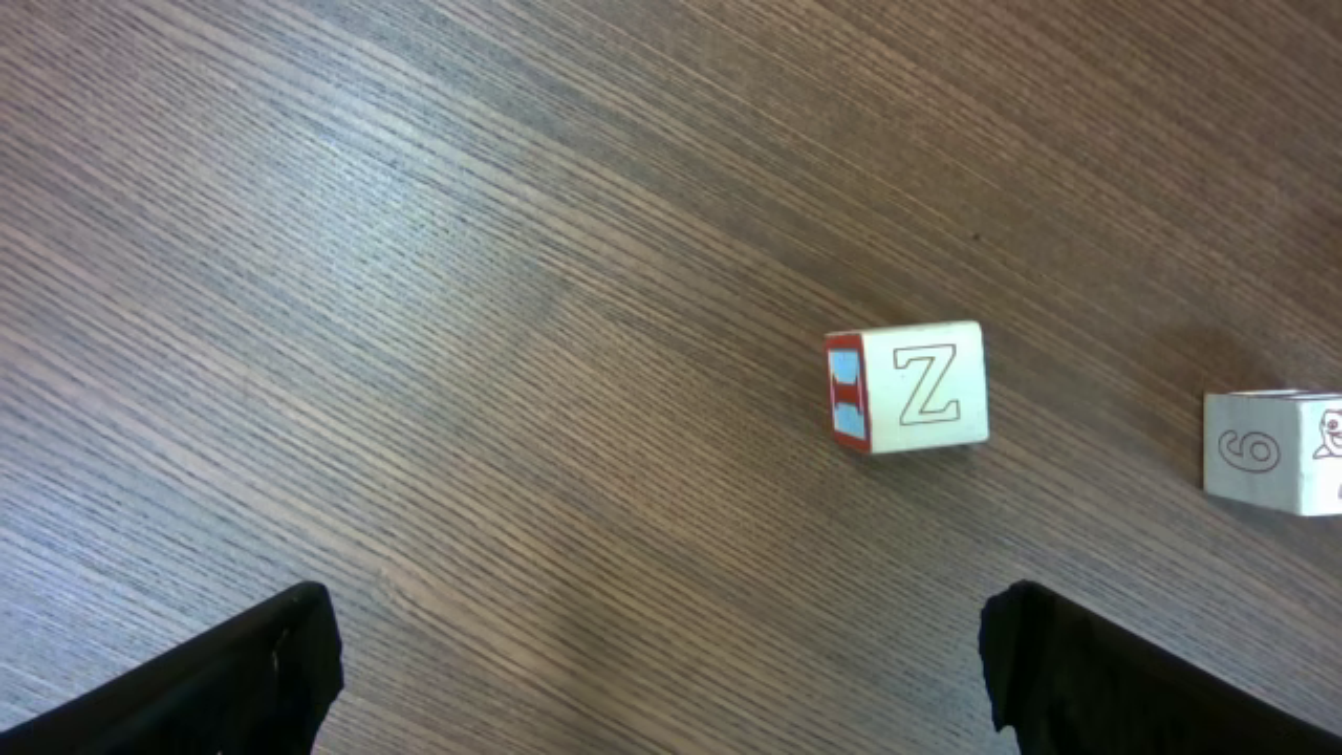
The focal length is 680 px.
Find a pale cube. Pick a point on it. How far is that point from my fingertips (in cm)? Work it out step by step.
Where the fingertips would meet: at (667, 620), depth ≈ 9.5 cm
Pale cube: at (906, 370), depth ≈ 16.3 cm
Forward = object depth − fingertip depth = 16.3 − 9.5 = 6.8 cm
Right of the fingertips ≈ 5.7 cm
Down from the fingertips ≈ -3.6 cm
Straight-line distance = √(forward² + right² + down²) = √(6.8² + 5.7² + (-3.6)²) = 9.6 cm
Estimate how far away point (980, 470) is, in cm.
19.8
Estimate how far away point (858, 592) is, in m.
0.20
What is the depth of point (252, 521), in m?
0.18
